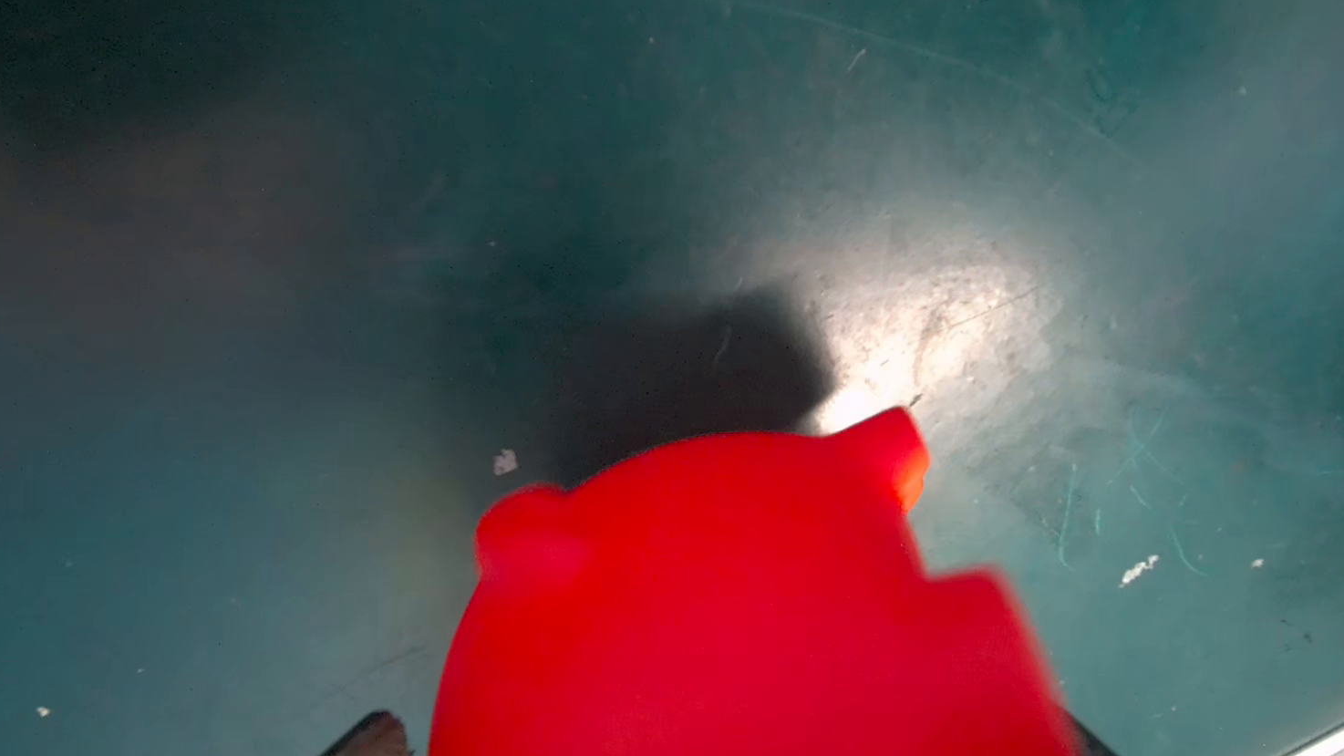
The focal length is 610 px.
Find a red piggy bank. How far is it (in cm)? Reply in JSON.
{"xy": [721, 693], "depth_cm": 8.4}
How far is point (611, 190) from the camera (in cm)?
13.0
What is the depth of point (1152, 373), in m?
0.17
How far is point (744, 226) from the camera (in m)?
0.14
